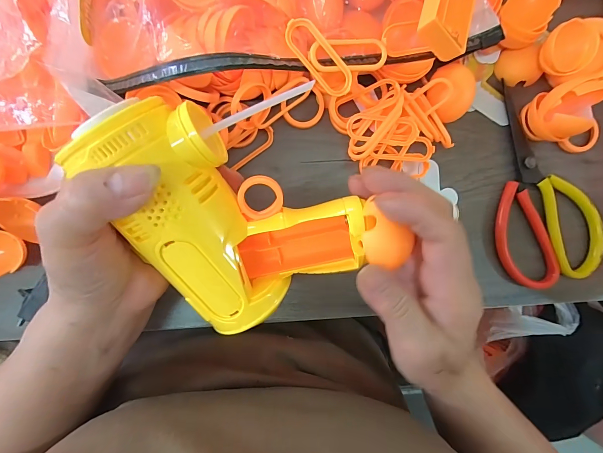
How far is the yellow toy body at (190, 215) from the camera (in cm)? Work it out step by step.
Edges: (92, 117), (282, 301)
True size ~ 13.2 cm
Size in the image = sqrt((282 - 92)**2 + (301 - 117)**2) = 264 px
Focal length ~ 300 px
Distance from the camera = focal length * true size / size in the image = 300 * 13.2 / 264 = 15.0 cm
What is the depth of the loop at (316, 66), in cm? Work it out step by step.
Edges: (289, 20), (347, 93)
True size ~ 6.1 cm
Size in the image = sqrt((347 - 289)**2 + (93 - 20)**2) = 93 px
Distance from the camera = focal length * true size / size in the image = 300 * 6.1 / 93 = 19.7 cm
